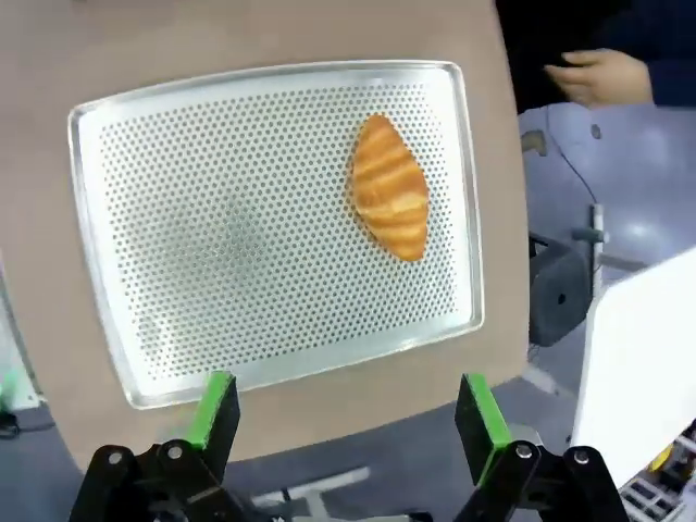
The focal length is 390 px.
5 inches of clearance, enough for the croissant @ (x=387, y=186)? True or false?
True.

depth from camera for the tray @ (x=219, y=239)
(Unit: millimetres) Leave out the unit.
357

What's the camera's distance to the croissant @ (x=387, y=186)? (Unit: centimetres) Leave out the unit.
34.8

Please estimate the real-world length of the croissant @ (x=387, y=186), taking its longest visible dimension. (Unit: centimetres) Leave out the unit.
14.1

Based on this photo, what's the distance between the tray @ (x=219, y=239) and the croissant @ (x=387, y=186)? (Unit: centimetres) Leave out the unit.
16.4

